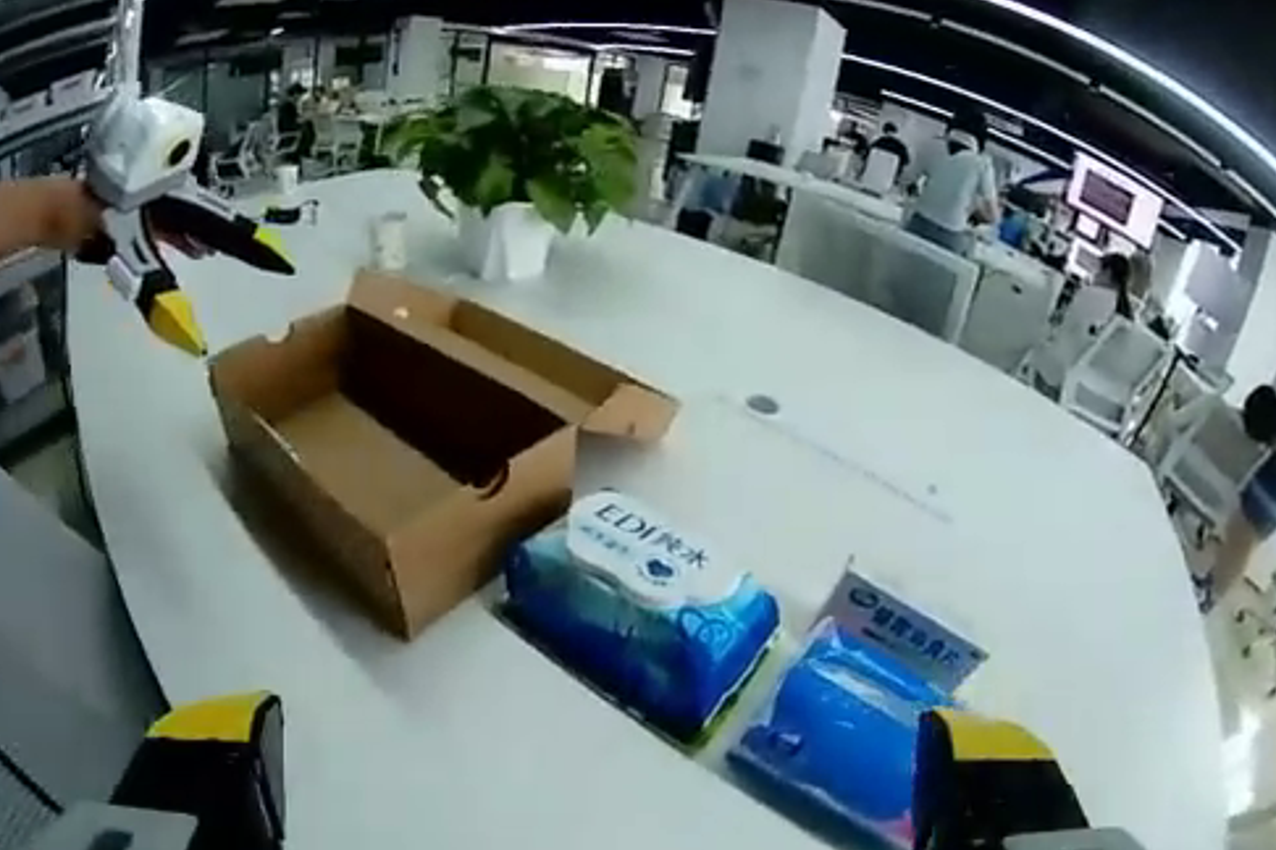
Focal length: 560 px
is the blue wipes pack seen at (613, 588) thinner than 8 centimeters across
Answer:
No
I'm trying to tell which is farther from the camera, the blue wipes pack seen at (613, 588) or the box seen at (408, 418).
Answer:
The box is deeper.
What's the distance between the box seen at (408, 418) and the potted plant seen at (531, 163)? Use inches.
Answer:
Roughly 16.8 inches in a straight line.
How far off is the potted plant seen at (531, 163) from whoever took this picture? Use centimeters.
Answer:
67.7 centimeters from the camera.
